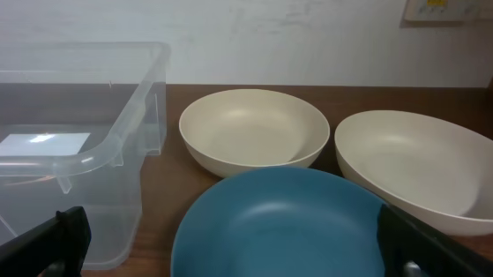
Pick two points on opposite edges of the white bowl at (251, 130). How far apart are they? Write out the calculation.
Physical size: about 19.8 cm
Edge pixels: (183, 139), (327, 120)
Size in pixels = sqrt((327 - 183)^2 + (139 - 120)^2) = 145 px
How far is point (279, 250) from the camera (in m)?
0.27
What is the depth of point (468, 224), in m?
0.24
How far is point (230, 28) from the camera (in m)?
0.57
